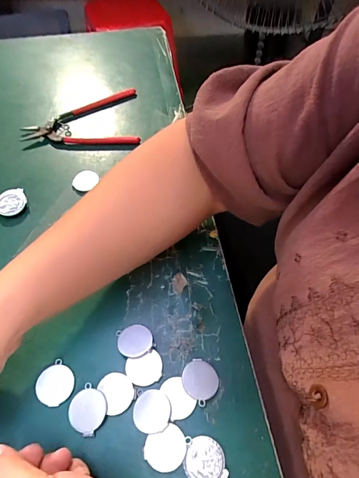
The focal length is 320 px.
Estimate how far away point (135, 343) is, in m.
0.271
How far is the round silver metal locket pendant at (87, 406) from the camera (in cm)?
24.5
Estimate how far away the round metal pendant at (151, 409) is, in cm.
24.3
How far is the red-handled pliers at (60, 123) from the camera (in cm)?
44.0
